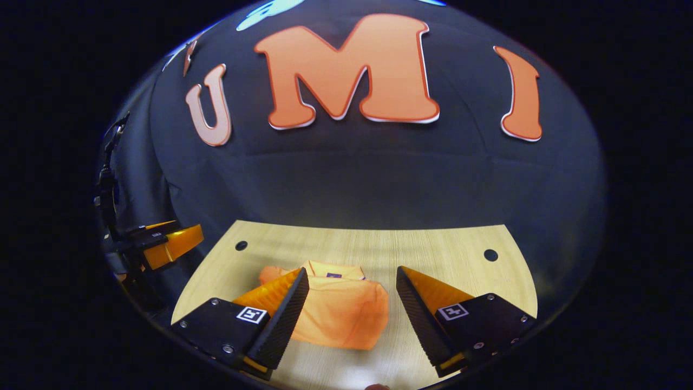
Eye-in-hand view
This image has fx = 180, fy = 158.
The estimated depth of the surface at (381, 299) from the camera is 33.2 cm.
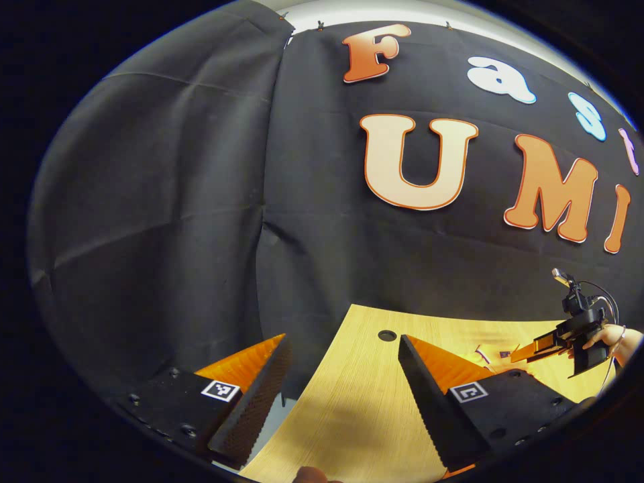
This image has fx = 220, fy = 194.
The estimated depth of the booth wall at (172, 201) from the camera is 39.0 cm.
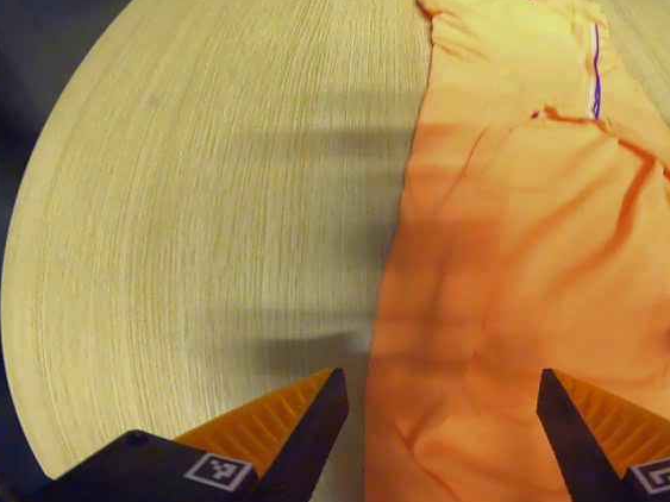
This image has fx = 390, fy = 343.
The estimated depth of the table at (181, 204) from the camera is 26.7 cm.
